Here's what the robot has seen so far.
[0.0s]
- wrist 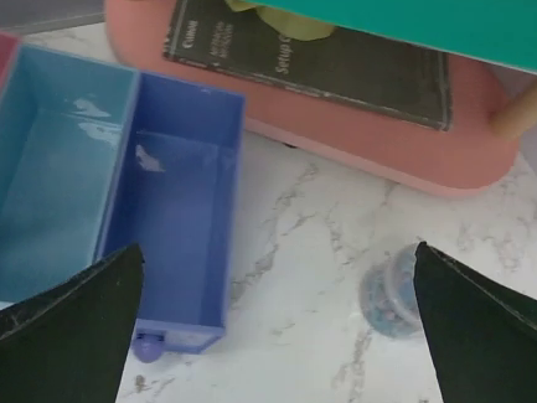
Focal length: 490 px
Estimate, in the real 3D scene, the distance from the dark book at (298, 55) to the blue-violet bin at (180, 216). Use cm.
17.1cm

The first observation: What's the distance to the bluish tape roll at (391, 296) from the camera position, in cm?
32.9cm

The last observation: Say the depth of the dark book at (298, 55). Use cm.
41.3cm

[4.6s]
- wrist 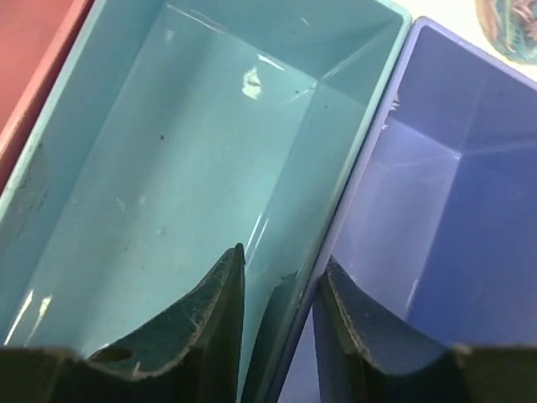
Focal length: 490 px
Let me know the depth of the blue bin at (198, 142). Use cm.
18.6cm

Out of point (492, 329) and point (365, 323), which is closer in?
Point (365, 323)

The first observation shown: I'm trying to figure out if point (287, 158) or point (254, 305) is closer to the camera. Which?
Point (254, 305)

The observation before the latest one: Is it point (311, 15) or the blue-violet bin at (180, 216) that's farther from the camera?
The blue-violet bin at (180, 216)

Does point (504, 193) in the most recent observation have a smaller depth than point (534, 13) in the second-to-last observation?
Yep

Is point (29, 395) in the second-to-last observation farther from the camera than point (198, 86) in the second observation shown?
Nope

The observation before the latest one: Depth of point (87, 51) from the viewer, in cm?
40.5cm

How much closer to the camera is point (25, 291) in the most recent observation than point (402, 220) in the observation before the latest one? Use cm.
25.3cm

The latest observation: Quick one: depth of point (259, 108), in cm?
19.3cm

